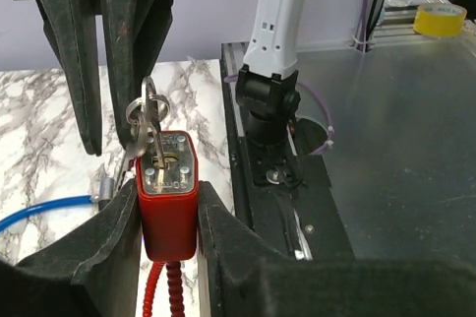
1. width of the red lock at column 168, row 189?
0.017 m
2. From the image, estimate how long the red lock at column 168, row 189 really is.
0.042 m
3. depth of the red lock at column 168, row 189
0.113 m
